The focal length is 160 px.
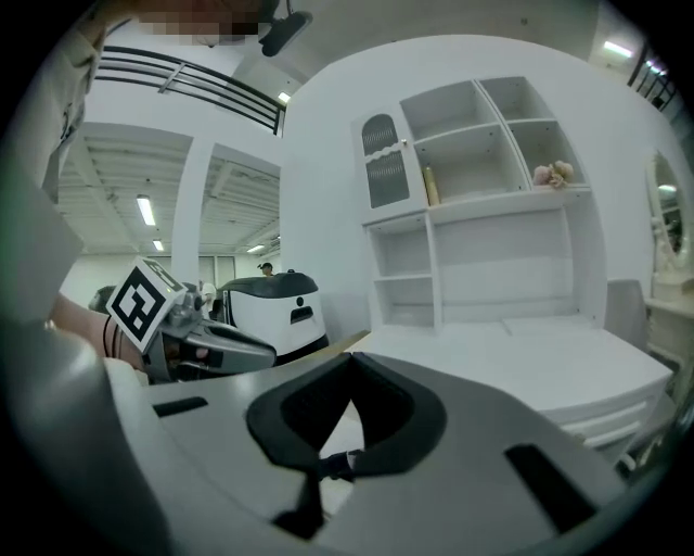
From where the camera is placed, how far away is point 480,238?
2.091 ft

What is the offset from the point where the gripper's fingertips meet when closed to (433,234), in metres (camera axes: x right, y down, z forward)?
(0.329, -0.216, 0.482)

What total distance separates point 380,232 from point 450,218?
345mm

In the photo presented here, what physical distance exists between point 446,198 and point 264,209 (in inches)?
134.85

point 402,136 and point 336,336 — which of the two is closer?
point 402,136

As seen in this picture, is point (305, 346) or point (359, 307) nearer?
point (305, 346)

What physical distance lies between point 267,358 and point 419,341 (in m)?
0.556

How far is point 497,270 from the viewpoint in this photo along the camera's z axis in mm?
602

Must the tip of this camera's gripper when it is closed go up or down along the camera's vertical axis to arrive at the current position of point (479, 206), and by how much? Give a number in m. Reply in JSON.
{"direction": "up", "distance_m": 0.318}

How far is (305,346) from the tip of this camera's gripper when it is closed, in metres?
0.859

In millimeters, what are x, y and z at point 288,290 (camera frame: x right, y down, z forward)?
(-321, 77, 821)

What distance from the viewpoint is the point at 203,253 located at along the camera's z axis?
4.392 metres

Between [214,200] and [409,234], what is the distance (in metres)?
3.000

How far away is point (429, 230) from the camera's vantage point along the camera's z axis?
1.862ft

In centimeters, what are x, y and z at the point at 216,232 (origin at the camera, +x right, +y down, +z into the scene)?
(-372.9, -119.2, 372.7)

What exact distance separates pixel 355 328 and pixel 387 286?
1.397 feet

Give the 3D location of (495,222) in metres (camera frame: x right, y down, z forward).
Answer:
(0.668, -0.248, 0.590)

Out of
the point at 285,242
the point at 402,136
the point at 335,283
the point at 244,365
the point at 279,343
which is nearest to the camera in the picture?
the point at 244,365

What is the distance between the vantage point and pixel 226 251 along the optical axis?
4.792 metres

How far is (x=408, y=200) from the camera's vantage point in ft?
1.935

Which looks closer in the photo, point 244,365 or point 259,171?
point 244,365

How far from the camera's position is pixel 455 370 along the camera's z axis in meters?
0.347

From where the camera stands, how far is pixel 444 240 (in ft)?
2.428

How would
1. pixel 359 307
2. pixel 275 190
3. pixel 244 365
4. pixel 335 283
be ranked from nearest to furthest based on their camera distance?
pixel 244 365 → pixel 359 307 → pixel 335 283 → pixel 275 190

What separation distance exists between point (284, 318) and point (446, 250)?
870 mm

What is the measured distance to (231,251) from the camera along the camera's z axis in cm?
490.2

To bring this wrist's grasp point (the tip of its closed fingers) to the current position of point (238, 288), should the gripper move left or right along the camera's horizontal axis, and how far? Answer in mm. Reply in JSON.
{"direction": "left", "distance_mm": 576}
